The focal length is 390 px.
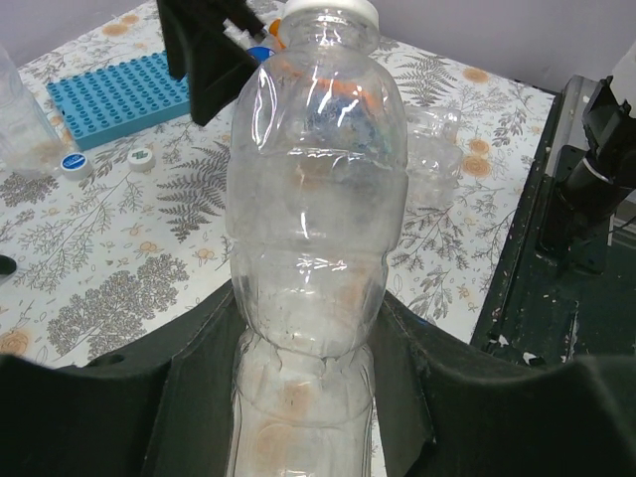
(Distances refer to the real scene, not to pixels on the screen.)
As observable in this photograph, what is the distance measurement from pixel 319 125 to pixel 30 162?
1.472 ft

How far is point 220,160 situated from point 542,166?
41.7cm

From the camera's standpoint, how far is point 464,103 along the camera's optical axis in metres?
0.578

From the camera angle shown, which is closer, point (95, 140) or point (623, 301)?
point (623, 301)

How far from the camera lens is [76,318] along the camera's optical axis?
35.1 cm

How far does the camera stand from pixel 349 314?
0.339 feet

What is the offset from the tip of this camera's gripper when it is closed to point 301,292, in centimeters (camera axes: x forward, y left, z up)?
(-4.8, 0.1, 0.5)

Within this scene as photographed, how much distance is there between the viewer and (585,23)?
1.895ft

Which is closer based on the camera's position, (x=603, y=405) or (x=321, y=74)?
(x=603, y=405)

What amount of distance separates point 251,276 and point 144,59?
57.3 cm

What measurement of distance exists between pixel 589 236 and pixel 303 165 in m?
0.466

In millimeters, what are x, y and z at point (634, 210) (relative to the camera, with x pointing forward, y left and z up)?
(470, -396, 39)

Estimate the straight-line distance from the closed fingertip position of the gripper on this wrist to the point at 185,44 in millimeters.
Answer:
223

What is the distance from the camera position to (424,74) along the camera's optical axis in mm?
617

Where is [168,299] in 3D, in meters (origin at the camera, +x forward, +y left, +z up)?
(0.368, 0.134, -0.054)

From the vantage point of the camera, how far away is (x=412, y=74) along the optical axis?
0.614 metres

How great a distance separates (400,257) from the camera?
411 mm

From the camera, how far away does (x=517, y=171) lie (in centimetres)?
50.0

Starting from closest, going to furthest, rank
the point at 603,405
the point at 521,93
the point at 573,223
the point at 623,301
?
the point at 603,405, the point at 623,301, the point at 573,223, the point at 521,93

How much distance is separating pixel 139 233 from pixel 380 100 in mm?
362

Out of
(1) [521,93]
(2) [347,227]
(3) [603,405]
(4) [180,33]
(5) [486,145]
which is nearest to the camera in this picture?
(3) [603,405]

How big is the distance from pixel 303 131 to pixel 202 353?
0.195 feet

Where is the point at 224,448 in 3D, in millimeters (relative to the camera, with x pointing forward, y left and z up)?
(107, 24, -57)

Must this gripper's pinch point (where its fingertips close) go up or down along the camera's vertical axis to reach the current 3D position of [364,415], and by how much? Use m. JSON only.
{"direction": "down", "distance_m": 0.031}

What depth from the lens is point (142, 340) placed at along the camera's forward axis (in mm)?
88

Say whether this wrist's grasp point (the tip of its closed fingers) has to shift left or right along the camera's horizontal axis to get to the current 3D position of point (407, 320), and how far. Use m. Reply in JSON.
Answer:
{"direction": "right", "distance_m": 0.027}
